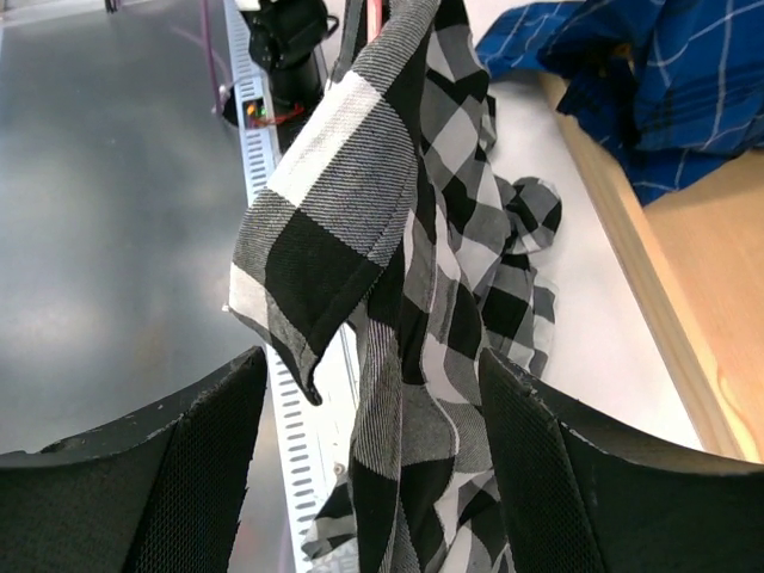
In this photo, the way the blue plaid shirt at pixel (664, 74) must go, left or right, to reach the check cloth at pixel (386, 229) is left.
The answer for where the blue plaid shirt at pixel (664, 74) is vertically in the image relative to the check cloth at pixel (386, 229) is up.
toward the blue plaid shirt at pixel (664, 74), the camera-relative depth direction for the check cloth at pixel (386, 229): farther
